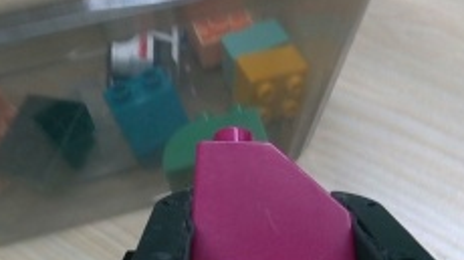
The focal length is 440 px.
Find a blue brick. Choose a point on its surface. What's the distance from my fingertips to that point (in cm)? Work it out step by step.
Where the fingertips would meet: at (261, 222), depth ≈ 11.2 cm
Blue brick: at (144, 101), depth ≈ 14.3 cm
Ahead = object depth − fingertip depth = 14.3 − 11.2 = 3.1 cm
Right of the fingertips ≈ -3.6 cm
Down from the fingertips ≈ -3.8 cm
Distance = √(ahead² + right² + down²) = √(3.1² + (-3.6)² + (-3.8)²) = 6.1 cm
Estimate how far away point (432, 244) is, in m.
0.205
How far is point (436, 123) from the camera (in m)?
0.238
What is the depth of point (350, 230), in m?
0.090
